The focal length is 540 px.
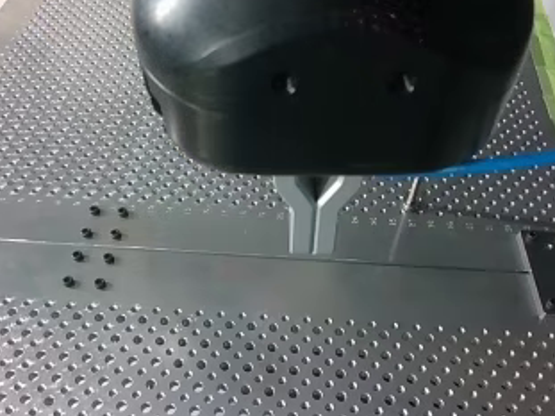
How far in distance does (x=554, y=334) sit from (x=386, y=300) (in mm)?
151

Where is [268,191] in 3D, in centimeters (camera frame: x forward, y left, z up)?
(60.2, 1.0, 1.8)

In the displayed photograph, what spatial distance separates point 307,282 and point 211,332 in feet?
0.344

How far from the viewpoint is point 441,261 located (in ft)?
1.789

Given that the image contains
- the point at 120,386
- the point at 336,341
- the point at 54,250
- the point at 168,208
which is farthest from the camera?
the point at 168,208

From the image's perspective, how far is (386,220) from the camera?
1.900 feet

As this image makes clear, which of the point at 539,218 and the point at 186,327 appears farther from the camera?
the point at 539,218

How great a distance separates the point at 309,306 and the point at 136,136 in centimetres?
30.8

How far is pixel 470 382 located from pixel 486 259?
0.452ft

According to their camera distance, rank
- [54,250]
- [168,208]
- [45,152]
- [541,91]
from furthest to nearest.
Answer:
[541,91] > [45,152] > [168,208] > [54,250]

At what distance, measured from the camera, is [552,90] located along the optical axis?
0.735 m

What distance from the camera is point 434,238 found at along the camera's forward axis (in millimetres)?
565

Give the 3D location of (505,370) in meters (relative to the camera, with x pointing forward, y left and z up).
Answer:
(0.470, -0.198, -0.141)

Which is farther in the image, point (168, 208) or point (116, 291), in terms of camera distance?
point (168, 208)

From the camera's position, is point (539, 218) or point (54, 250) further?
point (539, 218)

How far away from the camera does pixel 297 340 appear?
0.483 meters

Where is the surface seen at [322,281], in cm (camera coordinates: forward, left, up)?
(52.6, -4.3, -7.1)

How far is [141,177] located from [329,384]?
1.020 feet

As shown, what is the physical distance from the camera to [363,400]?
0.454 metres

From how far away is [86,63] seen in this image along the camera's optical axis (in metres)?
0.752

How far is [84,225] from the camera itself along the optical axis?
0.564m

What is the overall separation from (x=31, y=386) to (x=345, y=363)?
0.873ft

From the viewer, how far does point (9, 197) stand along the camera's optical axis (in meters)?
0.588
